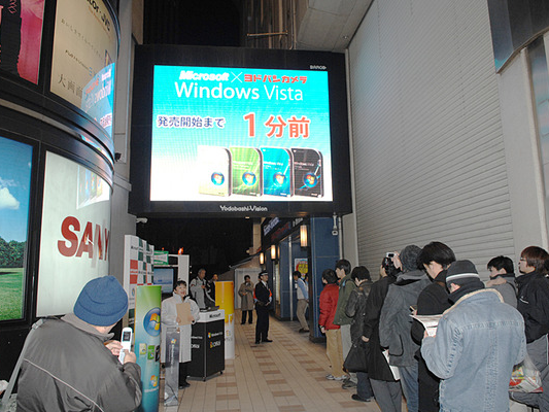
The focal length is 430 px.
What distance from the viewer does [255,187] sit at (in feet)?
25.1

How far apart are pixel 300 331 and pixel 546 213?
27.6 feet

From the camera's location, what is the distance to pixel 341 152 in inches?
318

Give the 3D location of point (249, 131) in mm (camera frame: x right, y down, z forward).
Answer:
(-444, -1347, 7757)

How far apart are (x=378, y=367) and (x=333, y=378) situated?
2821mm

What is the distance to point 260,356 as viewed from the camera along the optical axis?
26.3 ft

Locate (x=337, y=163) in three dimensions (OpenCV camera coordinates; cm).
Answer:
(118, -80, 802)

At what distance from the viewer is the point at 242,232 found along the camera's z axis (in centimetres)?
2082

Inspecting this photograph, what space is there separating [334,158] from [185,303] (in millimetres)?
3875

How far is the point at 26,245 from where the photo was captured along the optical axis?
374 centimetres

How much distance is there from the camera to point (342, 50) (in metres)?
9.39

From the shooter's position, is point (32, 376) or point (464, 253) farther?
point (464, 253)

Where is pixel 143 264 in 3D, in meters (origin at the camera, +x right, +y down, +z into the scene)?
(-1.72, 0.77, 5.69)

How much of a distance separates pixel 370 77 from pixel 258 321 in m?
5.67

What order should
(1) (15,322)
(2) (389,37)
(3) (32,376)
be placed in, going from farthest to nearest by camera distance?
(2) (389,37)
(1) (15,322)
(3) (32,376)

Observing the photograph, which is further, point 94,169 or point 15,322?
point 94,169

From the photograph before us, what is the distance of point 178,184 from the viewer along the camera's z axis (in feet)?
24.8

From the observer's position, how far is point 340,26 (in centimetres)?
854

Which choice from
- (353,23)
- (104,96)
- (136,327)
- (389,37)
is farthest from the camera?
(353,23)

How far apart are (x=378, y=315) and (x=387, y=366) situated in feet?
1.31

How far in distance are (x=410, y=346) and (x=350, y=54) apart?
290 inches

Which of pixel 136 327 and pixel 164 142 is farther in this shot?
pixel 164 142

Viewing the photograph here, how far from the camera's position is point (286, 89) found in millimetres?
8098
